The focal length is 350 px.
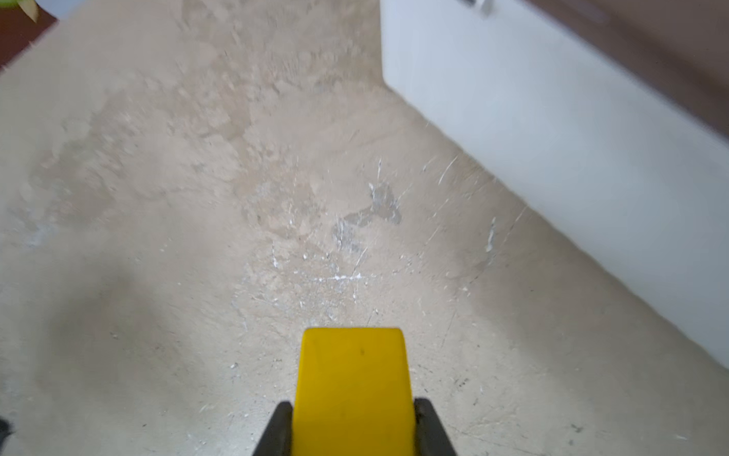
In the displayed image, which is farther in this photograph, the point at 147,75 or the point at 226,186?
the point at 147,75

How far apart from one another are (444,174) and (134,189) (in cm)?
25.2

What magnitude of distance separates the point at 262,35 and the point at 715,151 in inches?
12.42

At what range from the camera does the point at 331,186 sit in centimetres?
27.4

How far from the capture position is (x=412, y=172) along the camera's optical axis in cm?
27.6

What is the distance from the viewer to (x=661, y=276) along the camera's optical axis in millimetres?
212

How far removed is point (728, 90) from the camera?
0.408 ft

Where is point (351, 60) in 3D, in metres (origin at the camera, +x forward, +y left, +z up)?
(0.302, 0.013, 0.137)

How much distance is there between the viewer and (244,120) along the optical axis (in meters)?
0.29

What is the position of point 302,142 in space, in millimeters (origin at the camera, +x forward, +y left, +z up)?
(283, 52, 66)

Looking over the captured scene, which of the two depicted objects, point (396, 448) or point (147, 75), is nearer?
point (396, 448)

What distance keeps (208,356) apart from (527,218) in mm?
252

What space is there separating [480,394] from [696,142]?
0.17 metres

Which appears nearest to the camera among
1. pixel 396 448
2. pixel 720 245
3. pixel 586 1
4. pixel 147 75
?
pixel 396 448

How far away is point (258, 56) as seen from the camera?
0.30 metres

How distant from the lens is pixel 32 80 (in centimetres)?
30.2

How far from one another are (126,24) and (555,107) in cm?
37.2

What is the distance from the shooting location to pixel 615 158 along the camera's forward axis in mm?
170

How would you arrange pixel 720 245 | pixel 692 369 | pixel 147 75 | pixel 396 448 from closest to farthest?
pixel 396 448 → pixel 720 245 → pixel 692 369 → pixel 147 75

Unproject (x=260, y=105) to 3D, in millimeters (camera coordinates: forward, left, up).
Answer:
(293, 90, 98)

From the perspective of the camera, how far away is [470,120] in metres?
0.23

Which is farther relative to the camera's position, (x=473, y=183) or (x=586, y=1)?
(x=473, y=183)

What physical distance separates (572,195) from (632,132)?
0.07 meters
